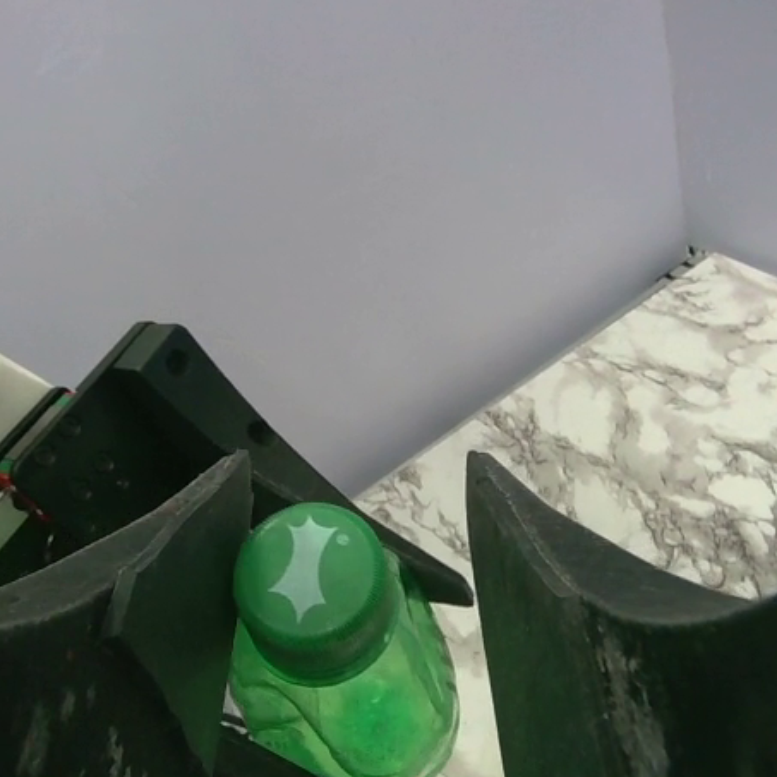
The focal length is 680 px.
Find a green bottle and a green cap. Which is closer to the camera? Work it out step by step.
Green bottle: pixel (364, 729), depth ≈ 15.4 cm
Green cap: pixel (314, 590), depth ≈ 11.8 cm
Compare the depths: 11.8 < 15.4
Closer to the camera: green cap
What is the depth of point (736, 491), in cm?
60.9
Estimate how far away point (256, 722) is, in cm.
16.4
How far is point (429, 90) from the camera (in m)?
0.61
